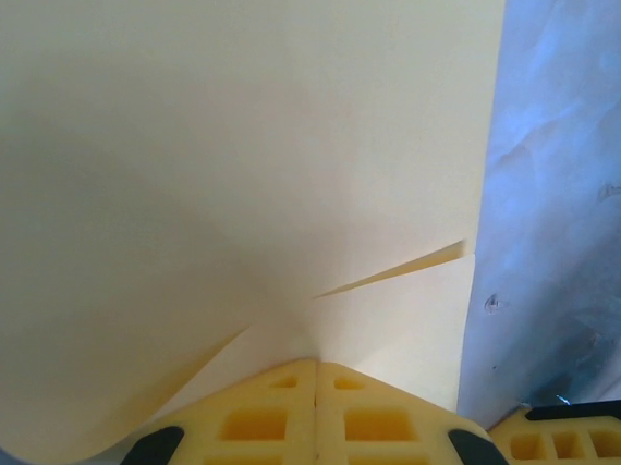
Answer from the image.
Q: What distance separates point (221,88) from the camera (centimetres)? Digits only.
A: 6.2
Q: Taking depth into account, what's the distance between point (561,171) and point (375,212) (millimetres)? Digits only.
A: 64
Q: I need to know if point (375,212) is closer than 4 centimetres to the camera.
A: no
